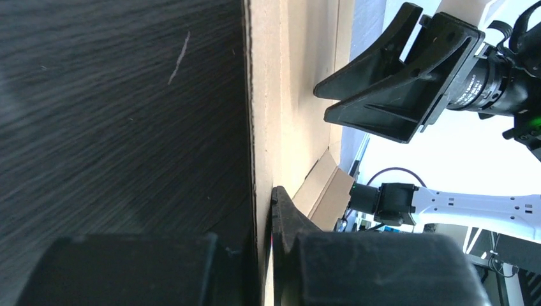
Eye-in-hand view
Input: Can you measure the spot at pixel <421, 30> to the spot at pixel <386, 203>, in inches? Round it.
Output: 16
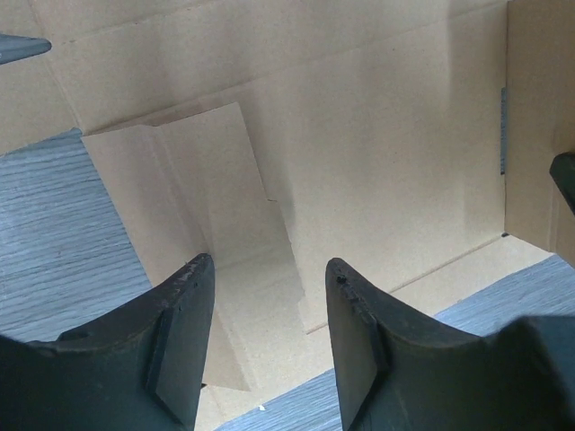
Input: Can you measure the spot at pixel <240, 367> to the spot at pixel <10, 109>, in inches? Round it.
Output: 6
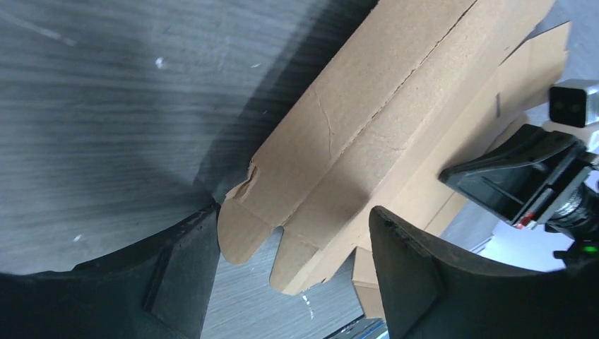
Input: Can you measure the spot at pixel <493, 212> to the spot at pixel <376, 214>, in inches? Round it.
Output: 10
